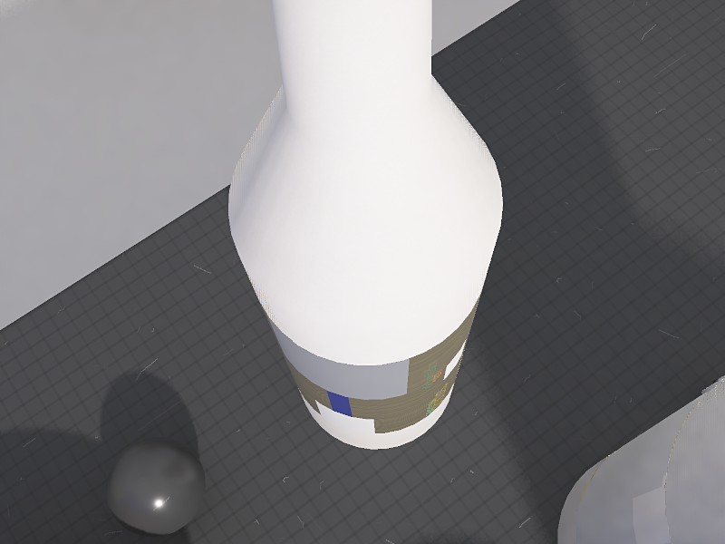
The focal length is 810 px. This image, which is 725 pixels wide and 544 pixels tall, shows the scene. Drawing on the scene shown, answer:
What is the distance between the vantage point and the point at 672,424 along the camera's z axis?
0.243 m

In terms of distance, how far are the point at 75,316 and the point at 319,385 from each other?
18.2 centimetres

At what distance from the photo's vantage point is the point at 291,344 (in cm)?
25.4

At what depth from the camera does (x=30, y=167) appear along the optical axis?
1159 mm

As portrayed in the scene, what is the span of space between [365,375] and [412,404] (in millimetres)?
59

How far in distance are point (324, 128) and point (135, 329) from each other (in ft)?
0.897

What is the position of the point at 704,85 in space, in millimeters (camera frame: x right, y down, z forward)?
(190, -104, 452)

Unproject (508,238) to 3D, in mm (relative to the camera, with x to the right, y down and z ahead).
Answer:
(76, -17, 421)

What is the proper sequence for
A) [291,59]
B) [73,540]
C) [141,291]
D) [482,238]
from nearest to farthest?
1. [291,59]
2. [482,238]
3. [73,540]
4. [141,291]

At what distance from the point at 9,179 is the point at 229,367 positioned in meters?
0.886

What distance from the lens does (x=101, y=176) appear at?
1149 millimetres

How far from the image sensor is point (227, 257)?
42.3 cm

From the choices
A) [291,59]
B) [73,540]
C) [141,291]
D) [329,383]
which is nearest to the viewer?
[291,59]

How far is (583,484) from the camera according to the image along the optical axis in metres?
0.348

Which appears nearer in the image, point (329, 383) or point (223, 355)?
point (329, 383)

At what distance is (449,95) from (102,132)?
0.843m

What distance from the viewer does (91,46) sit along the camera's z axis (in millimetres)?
1233

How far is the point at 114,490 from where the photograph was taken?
34.3cm

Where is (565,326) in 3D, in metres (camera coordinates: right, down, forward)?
(0.100, 0.027, 0.403)

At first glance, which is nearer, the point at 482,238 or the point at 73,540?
the point at 482,238

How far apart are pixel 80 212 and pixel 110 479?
2.785ft

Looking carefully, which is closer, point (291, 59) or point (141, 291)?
point (291, 59)

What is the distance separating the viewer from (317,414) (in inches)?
14.11
